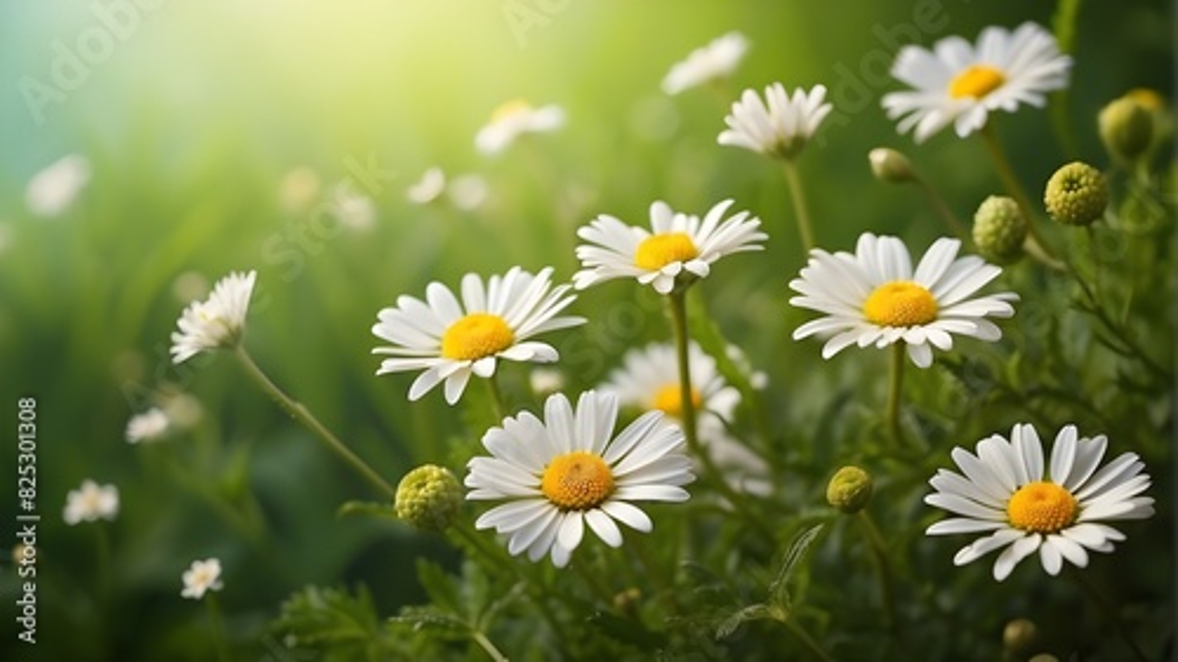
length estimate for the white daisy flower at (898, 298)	41 mm
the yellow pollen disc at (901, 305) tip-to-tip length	13 mm
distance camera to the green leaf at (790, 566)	418 mm
